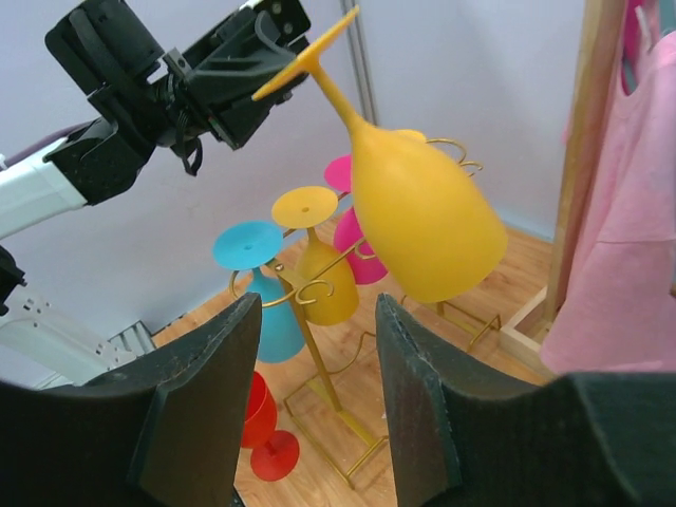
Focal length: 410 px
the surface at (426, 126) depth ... 95 centimetres
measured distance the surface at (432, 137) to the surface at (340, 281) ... 60 centimetres
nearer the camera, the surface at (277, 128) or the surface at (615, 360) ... the surface at (615, 360)
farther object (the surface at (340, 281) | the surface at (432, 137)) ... the surface at (432, 137)
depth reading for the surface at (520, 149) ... 79 centimetres
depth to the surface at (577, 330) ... 41 centimetres
